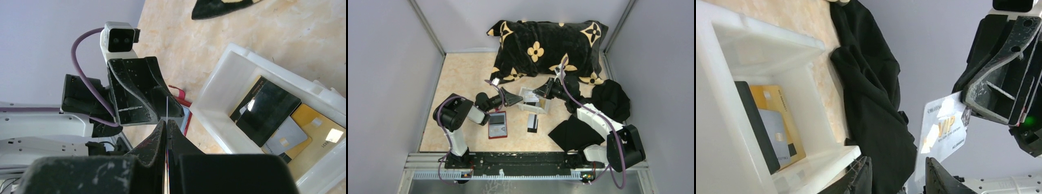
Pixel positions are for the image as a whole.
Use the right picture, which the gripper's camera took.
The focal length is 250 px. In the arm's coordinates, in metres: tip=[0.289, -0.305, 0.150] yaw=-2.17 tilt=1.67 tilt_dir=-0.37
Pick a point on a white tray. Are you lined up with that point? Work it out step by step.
White tray: pixel (699, 140)
Where the gripper would land if lowered vertically: (802, 192)
Offset right in the image ≈ -0.060 m
Offset up in the image ≈ -0.004 m
Image right, in the arm's axes = (cos(yaw), sin(yaw)) = (cos(-2.17), sin(-2.17)) = (-0.564, -0.826)
Image up, in the arm's axes = (-sin(yaw), cos(yaw)) = (0.826, -0.564)
Move = offset right · image right + offset up · image up = -0.060 · (-0.564, -0.826) + (-0.004) · (0.826, -0.564) = (0.031, 0.052) m
Target = tip + move = (0.289, -0.305) + (0.031, 0.052) = (0.320, -0.253) m
Distance to move = √(0.031² + 0.052²) = 0.061 m
Lined up (within 0.02 m)? 0.061 ≥ 0.02, so no
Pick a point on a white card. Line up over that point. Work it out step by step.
White card: pixel (943, 132)
Where the gripper would land if lowered vertically: (802, 192)
Offset right in the image ≈ 0.017 m
Offset up in the image ≈ 0.036 m
Image right, in the arm's axes = (cos(yaw), sin(yaw)) = (cos(-2.17), sin(-2.17)) = (-0.564, -0.826)
Image up, in the arm's axes = (-sin(yaw), cos(yaw)) = (0.826, -0.564)
Move = offset right · image right + offset up · image up = 0.017 · (-0.564, -0.826) + 0.036 · (0.826, -0.564) = (0.020, -0.034) m
Target = tip + move = (0.289, -0.305) + (0.020, -0.034) = (0.309, -0.339) m
Distance to move = √(0.020² + (-0.034)²) = 0.039 m
Already lined up (within 0.02 m)? 0.039 ≥ 0.02, so no
